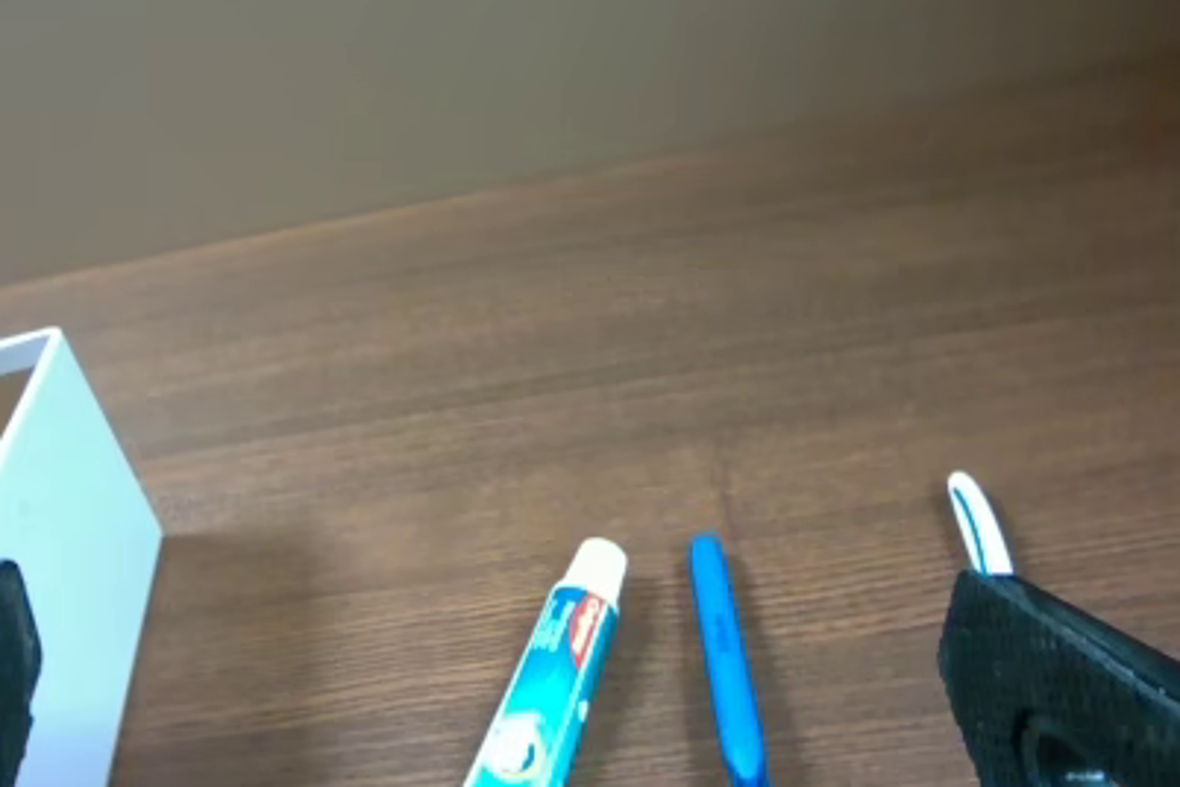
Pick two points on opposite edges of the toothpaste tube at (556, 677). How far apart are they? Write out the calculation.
Physical size ≈ 2.1 cm
Endpoints: (524, 663), (590, 693)
Apparent size = sqrt((590 - 524)^2 + (693 - 663)^2) = 72 px
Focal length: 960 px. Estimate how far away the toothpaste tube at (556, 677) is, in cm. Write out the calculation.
Depth = focal length * physical size / apparent size = 960 * 2.1 / 72 = 28.0 cm
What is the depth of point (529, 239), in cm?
55.2
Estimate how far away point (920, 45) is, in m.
0.599
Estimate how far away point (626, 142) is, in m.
0.622
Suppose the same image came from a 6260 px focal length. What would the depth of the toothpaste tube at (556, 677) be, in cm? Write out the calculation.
Depth = focal length * physical size / apparent size = 6260 * 2.1 / 72 = 182.6 cm
